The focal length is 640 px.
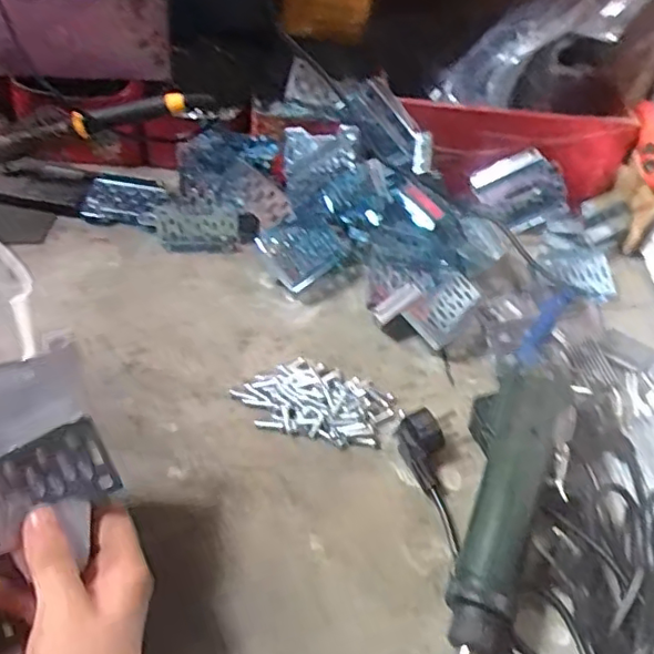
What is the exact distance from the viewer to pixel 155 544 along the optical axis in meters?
0.427

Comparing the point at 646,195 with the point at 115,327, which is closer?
the point at 115,327

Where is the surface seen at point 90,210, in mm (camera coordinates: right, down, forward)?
(-230, -114, 625)

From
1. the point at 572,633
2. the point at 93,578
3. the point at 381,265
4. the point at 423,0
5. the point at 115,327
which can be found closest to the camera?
the point at 93,578

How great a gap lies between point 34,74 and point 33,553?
0.504 meters

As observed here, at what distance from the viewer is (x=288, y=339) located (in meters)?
0.559

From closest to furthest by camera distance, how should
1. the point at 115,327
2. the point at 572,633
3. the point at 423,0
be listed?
the point at 572,633, the point at 115,327, the point at 423,0

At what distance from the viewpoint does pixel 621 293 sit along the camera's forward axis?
0.652 m

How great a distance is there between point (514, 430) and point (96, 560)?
27.9 cm

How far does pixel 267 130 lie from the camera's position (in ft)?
2.098

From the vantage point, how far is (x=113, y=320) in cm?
55.2

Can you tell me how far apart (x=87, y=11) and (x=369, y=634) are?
580 millimetres

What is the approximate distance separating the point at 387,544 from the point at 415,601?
0.041 meters

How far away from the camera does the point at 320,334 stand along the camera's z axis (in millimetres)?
566

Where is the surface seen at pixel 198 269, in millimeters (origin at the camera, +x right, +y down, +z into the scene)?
(-119, -53, 598)

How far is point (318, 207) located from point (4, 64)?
32.6cm

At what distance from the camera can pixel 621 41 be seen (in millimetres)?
615

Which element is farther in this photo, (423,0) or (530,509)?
(423,0)

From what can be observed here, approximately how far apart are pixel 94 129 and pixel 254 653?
0.462m

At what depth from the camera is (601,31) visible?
22.88 inches

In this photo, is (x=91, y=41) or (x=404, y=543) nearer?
(x=404, y=543)

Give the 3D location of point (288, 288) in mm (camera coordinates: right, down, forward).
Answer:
(-35, -35, 586)

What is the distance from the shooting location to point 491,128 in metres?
0.638
